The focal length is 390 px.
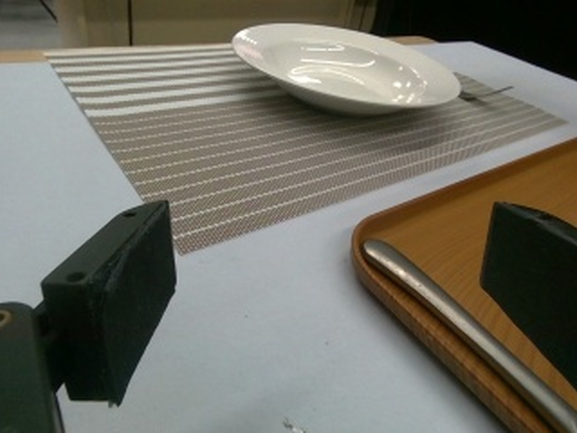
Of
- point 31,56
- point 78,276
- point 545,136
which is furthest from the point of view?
point 545,136

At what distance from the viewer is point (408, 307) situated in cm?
16.4

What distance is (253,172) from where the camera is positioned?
25.5 cm

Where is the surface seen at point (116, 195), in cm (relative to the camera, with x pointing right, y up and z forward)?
(-9.5, 1.1, 21.6)

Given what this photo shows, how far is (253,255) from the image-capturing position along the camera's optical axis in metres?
0.197

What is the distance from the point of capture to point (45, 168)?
0.226 metres

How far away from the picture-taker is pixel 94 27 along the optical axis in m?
1.330

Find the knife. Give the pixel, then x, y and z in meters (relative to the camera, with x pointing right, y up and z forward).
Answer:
(448, 316), at (0.070, -0.044, 0.172)

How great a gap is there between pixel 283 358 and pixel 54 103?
257 mm

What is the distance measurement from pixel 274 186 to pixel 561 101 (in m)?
0.444

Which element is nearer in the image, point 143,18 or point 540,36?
point 540,36

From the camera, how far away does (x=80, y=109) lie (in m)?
0.285

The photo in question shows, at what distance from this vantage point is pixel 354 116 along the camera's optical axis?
34.5 centimetres

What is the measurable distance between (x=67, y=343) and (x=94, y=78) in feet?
1.075

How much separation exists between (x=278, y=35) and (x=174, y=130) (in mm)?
192

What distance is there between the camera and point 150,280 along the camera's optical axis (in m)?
0.082

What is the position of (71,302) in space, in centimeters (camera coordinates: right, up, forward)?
(-3.3, -1.3, 6.0)

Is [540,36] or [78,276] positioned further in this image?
[540,36]
